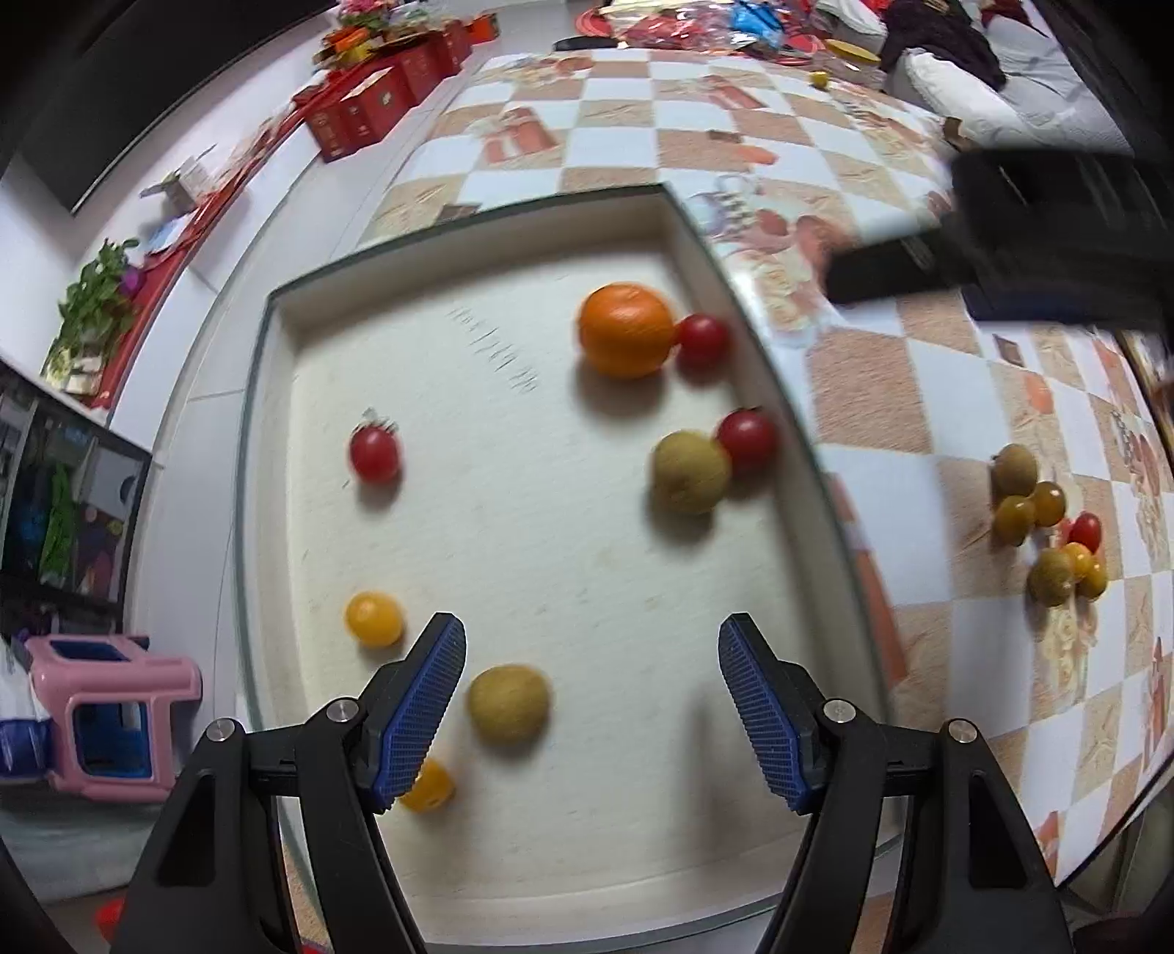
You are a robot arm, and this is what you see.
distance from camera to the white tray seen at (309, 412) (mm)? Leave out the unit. 184
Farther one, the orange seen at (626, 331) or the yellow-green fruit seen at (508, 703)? orange
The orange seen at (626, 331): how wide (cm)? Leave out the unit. 3.6
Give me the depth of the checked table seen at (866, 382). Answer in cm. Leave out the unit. 17.6
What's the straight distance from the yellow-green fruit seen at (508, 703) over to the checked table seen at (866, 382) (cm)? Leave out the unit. 19.7
